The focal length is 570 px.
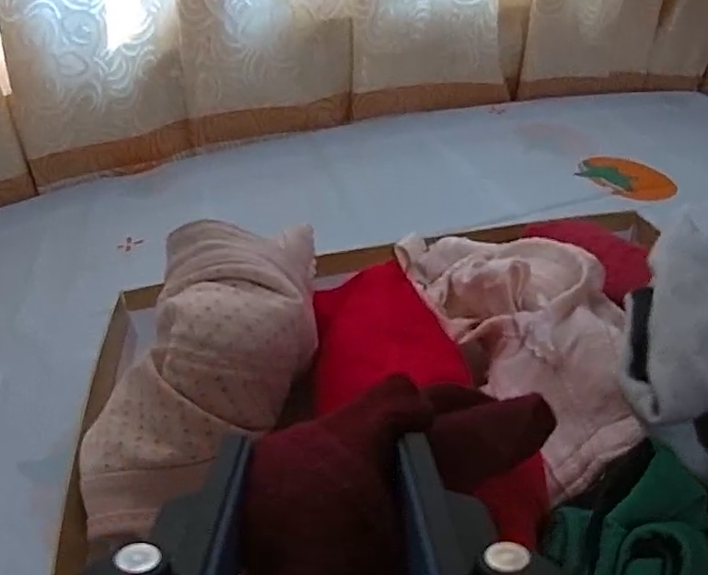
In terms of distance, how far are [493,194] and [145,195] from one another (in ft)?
0.908

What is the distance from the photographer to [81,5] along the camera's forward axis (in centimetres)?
37.9

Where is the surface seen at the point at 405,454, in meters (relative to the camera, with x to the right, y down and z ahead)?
(0.010, 0.033, 0.106)

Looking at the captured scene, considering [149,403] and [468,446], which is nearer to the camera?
[468,446]

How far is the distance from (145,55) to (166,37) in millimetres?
24

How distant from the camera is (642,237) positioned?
0.998 feet

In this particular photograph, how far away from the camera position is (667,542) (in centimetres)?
11.5

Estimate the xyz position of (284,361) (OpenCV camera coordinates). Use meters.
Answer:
(-0.024, 0.026, 0.195)

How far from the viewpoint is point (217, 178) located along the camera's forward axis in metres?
0.449

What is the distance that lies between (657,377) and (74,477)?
194 mm

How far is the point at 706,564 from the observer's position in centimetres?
11.2

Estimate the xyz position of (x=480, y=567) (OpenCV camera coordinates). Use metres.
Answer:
(0.020, 0.042, 0.076)

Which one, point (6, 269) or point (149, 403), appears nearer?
point (149, 403)

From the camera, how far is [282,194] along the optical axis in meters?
0.415

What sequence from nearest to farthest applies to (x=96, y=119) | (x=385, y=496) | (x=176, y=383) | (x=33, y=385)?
(x=385, y=496) < (x=176, y=383) < (x=33, y=385) < (x=96, y=119)

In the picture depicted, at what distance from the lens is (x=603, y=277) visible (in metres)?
0.202

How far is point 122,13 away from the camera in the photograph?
40.0 centimetres

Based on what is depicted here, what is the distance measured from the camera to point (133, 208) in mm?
422

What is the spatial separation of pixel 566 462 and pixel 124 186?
0.427 metres

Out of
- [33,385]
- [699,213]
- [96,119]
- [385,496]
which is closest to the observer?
[385,496]

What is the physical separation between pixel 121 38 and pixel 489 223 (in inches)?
13.15

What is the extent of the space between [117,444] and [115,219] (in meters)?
0.275

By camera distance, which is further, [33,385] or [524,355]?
[33,385]
